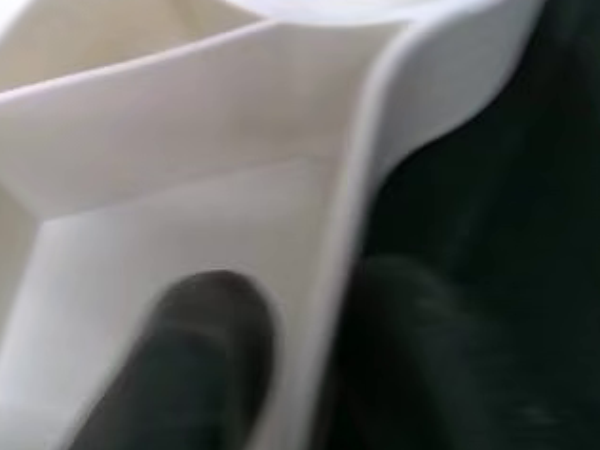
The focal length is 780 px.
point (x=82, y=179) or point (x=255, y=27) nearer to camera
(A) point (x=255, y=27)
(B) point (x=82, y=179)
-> (A)
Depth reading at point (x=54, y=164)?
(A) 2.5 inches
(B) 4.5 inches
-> (B)
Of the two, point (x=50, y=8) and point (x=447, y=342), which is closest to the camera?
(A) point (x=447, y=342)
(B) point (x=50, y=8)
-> (A)
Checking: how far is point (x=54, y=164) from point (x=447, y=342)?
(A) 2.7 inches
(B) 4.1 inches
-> (A)
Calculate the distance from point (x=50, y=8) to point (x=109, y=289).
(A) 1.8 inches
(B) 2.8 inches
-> (A)
